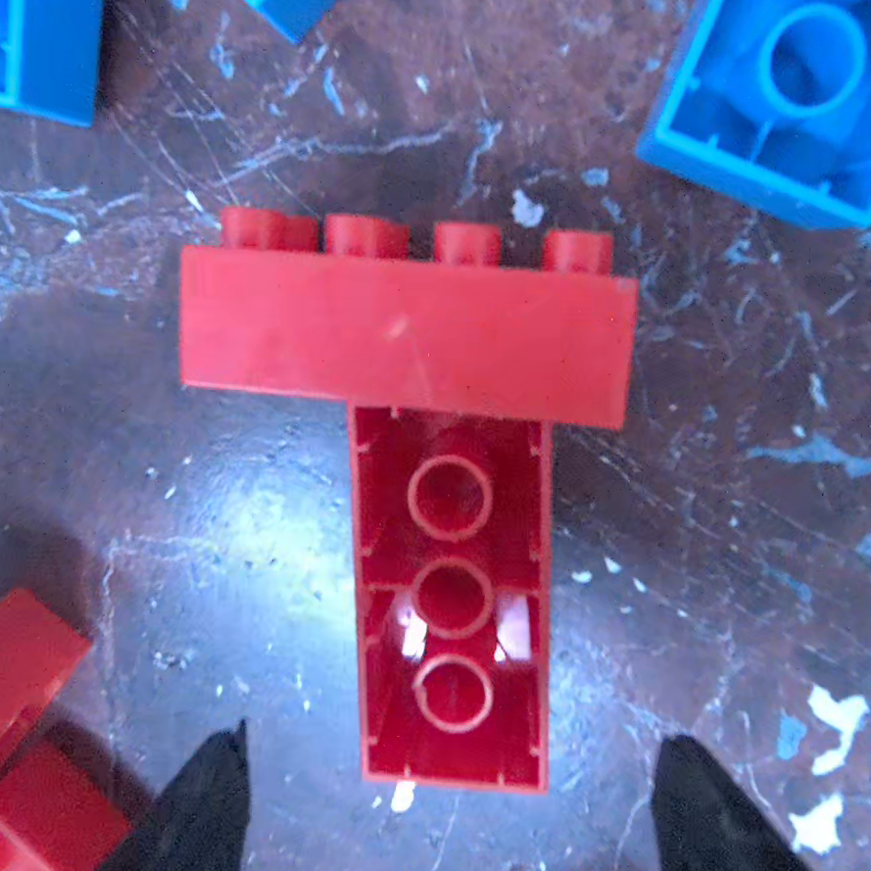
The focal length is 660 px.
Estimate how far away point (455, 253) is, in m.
0.09
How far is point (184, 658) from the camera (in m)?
0.14
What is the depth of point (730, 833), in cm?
7.1
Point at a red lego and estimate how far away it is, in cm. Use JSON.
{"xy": [462, 351], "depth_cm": 9.2}
